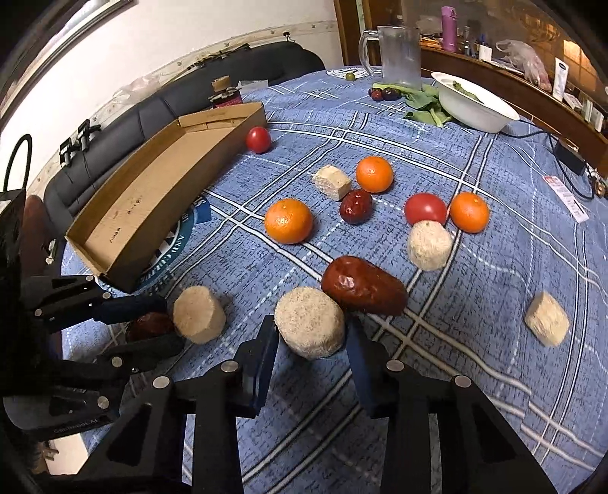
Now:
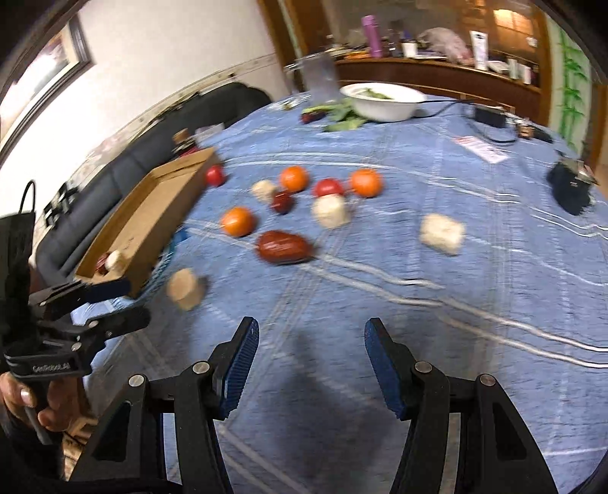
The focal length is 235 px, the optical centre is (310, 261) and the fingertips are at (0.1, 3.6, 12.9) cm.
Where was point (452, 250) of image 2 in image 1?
[548, 342]
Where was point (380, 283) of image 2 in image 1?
[474, 374]
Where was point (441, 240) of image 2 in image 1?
[547, 332]
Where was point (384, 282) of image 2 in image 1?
[478, 373]
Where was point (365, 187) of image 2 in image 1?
[473, 221]
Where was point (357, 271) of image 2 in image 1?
[448, 350]
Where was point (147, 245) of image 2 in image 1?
[155, 218]
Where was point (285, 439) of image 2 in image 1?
out of view
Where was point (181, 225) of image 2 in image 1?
[202, 198]
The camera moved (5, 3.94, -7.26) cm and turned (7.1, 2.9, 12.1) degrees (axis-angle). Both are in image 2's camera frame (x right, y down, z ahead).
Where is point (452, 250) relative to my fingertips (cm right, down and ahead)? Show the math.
In image 1: (548, 342)
Lens distortion: too large to triangulate
Depth by eye ≈ 15.9 cm
Right of the camera ≈ 11.1 cm
Down from the camera ≈ -0.9 cm
From the fingertips = (right, down, depth) − fingertips = (11.1, -0.9, 15.9) − (0.1, 3.6, 12.9) = (11.0, -4.5, 3.0) cm
Between the fingers? no
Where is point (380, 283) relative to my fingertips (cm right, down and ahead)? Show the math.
In image 1: (474, 374)
Lens distortion: too large to triangulate
Depth by eye ≈ 17.0 cm
Right of the camera ≈ 5.3 cm
Down from the camera ≈ 1.7 cm
From the fingertips = (right, down, depth) − fingertips = (5.3, 1.7, 17.0) − (0.1, 3.6, 12.9) = (5.2, -1.9, 4.1) cm
Between the fingers? no
